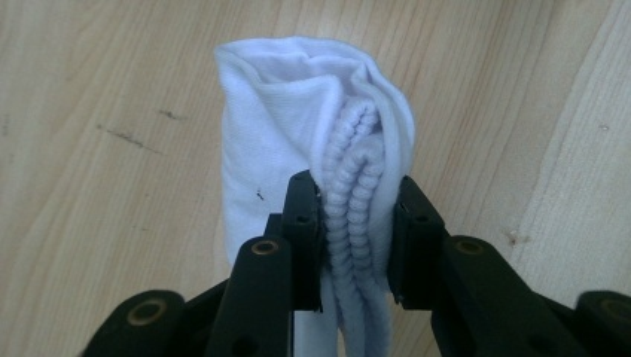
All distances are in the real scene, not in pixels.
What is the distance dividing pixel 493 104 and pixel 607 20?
5.8 centimetres

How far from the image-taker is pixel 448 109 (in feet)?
0.493

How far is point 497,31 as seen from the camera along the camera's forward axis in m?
0.146

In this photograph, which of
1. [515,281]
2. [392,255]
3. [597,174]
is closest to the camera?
[515,281]

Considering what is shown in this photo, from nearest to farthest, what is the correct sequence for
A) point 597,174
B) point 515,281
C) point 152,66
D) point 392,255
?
point 515,281, point 392,255, point 597,174, point 152,66

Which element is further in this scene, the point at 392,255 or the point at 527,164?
the point at 527,164

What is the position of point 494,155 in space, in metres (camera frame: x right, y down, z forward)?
(0.083, -0.011, 0.149)

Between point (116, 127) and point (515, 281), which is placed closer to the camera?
point (515, 281)

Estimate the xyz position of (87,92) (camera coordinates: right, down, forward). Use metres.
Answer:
(-0.125, -0.047, 0.175)

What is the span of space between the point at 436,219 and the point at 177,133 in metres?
0.140

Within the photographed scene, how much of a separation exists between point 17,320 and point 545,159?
0.297m

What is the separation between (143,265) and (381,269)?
0.142m

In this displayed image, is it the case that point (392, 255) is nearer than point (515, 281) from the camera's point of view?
No

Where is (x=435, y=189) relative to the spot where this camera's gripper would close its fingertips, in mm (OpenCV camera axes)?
(47, -2, 39)

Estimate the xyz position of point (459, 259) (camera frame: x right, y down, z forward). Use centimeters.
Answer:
(3.0, 1.7, 6.8)

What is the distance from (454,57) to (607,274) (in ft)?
0.395

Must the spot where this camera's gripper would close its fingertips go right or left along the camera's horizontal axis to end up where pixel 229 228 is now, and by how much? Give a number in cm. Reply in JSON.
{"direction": "left", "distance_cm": 5.1}

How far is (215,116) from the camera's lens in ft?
0.543

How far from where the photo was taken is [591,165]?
0.144 m

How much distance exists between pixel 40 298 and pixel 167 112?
13.3 cm

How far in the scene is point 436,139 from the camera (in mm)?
152

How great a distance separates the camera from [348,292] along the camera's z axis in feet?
0.298

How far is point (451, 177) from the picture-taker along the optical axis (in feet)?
0.497

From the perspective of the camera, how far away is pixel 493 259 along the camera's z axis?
0.068 metres

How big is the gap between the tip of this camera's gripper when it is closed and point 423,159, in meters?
0.059

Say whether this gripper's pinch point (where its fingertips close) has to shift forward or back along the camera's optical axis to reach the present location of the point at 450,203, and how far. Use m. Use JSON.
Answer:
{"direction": "forward", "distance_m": 0.039}

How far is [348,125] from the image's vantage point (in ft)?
0.302
